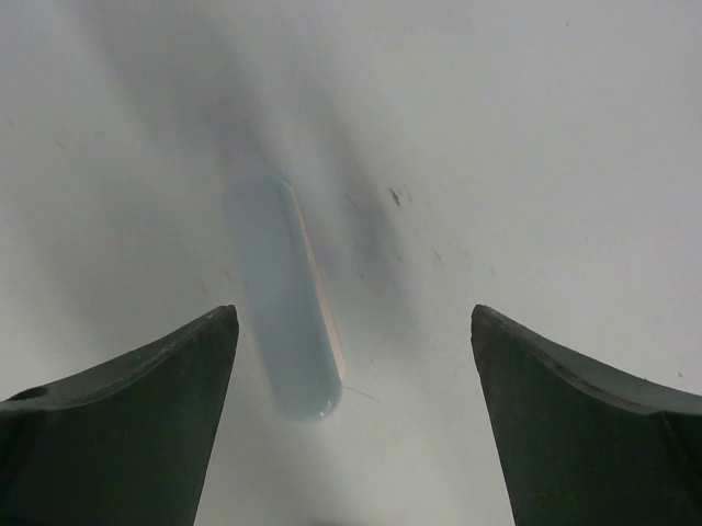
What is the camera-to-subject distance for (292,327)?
22.2 cm

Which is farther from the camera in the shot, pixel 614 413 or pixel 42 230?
pixel 42 230

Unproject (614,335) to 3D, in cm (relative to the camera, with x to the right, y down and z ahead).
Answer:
(13.7, 4.3, 21.9)

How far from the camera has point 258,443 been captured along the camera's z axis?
0.227 meters

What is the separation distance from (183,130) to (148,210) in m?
0.044

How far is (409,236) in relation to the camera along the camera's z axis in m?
0.215

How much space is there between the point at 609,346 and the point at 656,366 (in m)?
0.029

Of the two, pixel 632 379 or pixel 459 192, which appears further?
pixel 459 192

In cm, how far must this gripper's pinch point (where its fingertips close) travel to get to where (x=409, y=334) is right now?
8.0

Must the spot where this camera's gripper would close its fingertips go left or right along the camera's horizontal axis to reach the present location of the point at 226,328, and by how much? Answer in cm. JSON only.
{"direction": "left", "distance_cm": 3.9}

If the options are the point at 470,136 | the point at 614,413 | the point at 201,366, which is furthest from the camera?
the point at 470,136

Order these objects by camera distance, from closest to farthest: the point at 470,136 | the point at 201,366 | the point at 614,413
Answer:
the point at 614,413 → the point at 201,366 → the point at 470,136

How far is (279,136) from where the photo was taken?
21.2cm

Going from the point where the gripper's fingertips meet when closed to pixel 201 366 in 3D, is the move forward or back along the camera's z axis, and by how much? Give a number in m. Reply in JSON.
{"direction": "back", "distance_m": 0.034}

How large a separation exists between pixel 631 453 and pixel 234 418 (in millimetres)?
203

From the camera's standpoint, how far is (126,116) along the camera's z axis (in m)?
0.213

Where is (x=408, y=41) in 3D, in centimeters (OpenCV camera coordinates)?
(2.8, -10.4, 21.1)

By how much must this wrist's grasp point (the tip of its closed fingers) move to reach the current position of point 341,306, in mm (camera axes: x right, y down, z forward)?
(-4, 9, 69)

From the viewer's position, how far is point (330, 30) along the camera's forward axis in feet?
0.690

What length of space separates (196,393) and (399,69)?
6.85 inches

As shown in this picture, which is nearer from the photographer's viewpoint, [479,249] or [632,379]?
[632,379]

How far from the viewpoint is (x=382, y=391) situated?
0.731 ft

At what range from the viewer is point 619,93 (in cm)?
21.1

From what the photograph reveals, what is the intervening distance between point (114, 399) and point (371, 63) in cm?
18.9

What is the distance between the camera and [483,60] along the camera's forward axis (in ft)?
0.692

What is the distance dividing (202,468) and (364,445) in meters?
0.127

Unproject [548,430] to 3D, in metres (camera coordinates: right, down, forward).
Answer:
(0.041, 0.037, 0.088)
